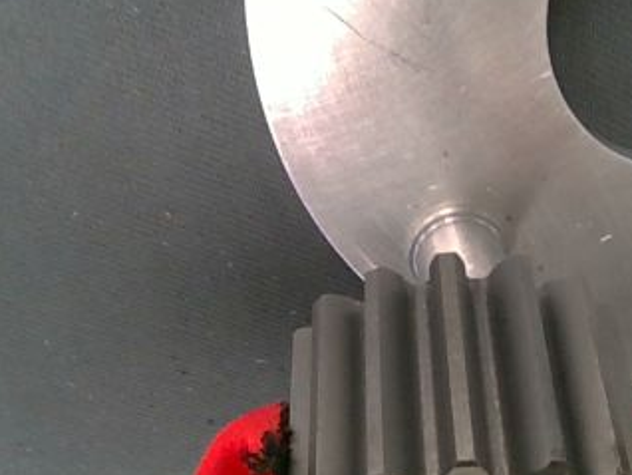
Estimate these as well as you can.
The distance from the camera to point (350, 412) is 3.3 in.
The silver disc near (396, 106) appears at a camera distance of 4.7 in.
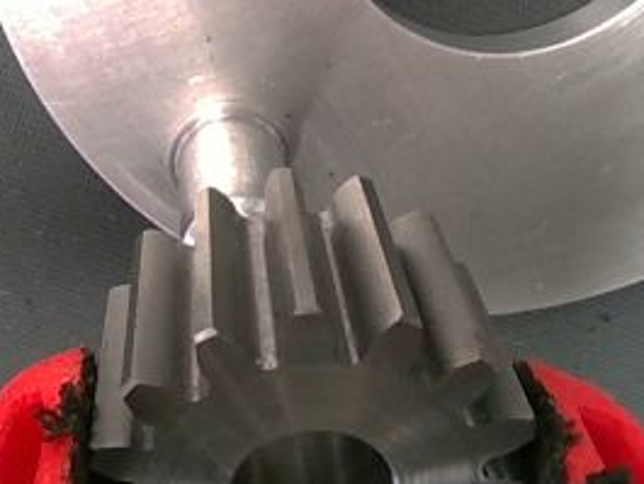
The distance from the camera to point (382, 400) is 3.2 in.
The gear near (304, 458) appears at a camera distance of 3.6 in.
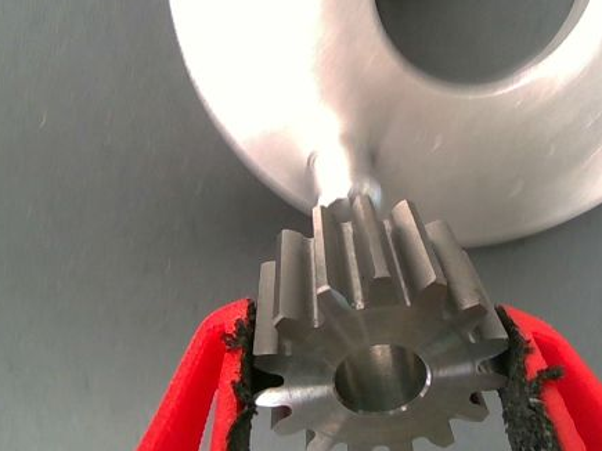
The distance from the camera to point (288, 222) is 5.8 in.
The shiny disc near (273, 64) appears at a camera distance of 4.8 in.
